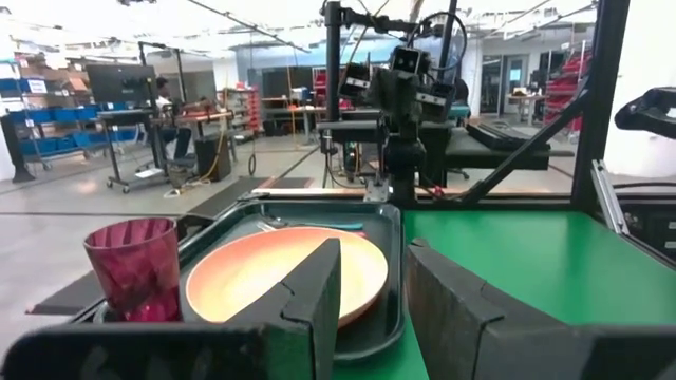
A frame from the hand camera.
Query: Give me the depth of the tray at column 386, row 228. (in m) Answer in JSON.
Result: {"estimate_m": 0.68}
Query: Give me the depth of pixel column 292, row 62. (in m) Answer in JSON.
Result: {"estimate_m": 6.07}
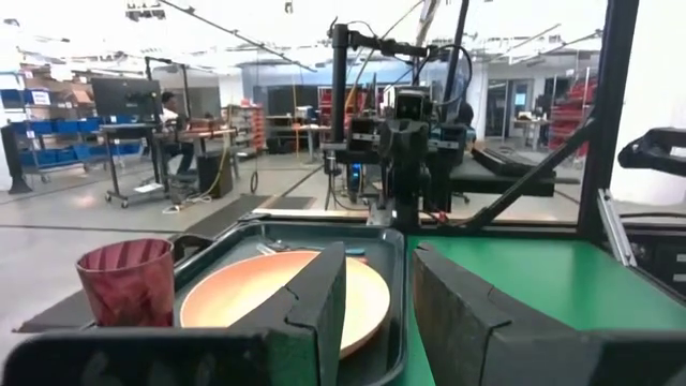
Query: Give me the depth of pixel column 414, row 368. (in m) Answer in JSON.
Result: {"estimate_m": 0.37}
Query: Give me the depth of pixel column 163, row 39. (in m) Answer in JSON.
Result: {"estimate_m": 5.46}
